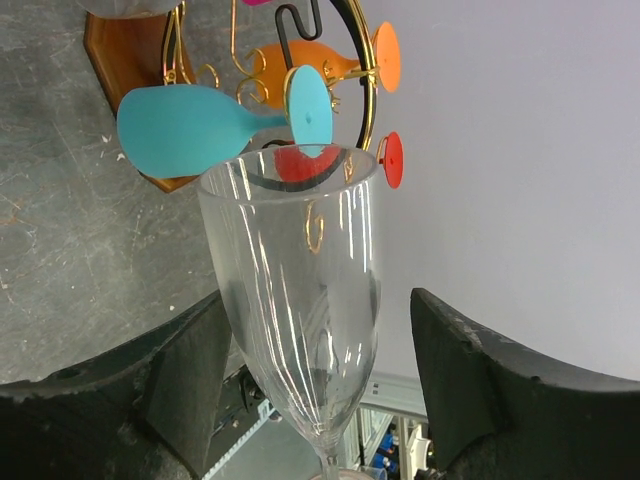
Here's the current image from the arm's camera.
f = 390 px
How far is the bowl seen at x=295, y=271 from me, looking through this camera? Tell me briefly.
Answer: Around 0.107m.
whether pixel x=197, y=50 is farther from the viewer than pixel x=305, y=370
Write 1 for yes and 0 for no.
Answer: 1
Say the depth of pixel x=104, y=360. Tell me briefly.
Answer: Somewhere near 0.082m.
